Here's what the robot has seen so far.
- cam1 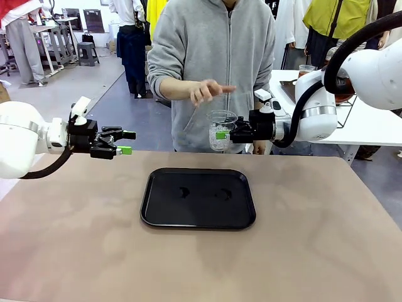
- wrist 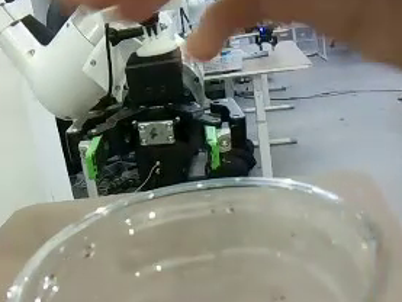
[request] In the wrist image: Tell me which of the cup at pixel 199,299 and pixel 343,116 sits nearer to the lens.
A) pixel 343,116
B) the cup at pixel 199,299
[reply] B
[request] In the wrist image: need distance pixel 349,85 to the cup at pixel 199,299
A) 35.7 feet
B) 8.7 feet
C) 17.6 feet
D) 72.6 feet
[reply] C
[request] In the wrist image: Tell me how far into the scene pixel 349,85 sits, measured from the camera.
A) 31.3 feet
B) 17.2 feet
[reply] B
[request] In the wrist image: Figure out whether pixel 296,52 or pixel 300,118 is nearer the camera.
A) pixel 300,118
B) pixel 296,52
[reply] B
